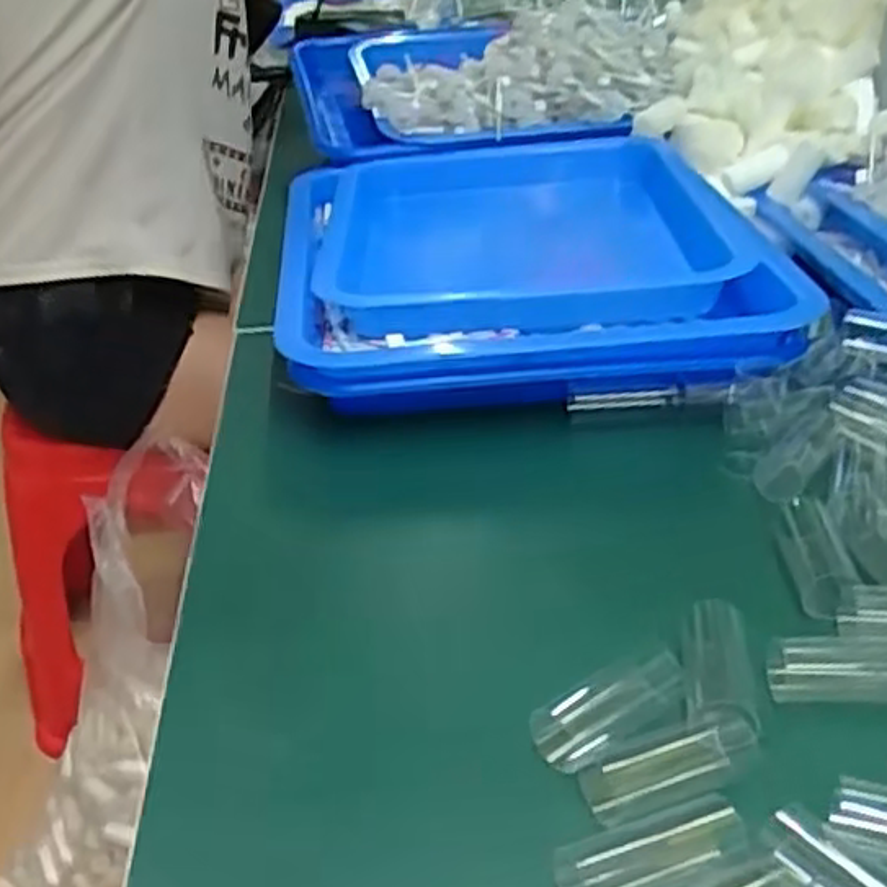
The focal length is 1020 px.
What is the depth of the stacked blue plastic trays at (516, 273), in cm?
60.3
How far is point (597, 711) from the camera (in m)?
0.318
